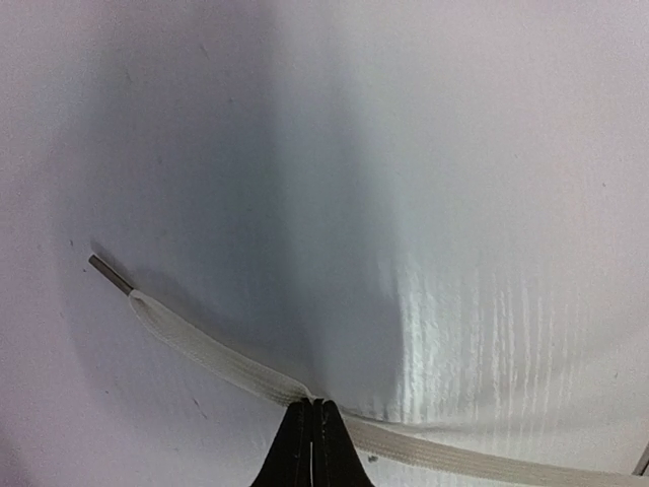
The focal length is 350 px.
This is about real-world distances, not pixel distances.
How far apart, point to point, are the spot at pixel [194, 273] and the spot at pixel [150, 252]? A rough figure will do.
~15 mm

What's the distance to the spot at pixel [565, 30] from the camera position? A rough figure will do.
~85 mm

Checking: how far is the spot at pixel [565, 30] from the spot at pixel [152, 141]? A rough figure will do.
~143 mm

Would you say the spot at pixel [150, 252] sits under 40 mm away from the camera? Return a boolean.
false

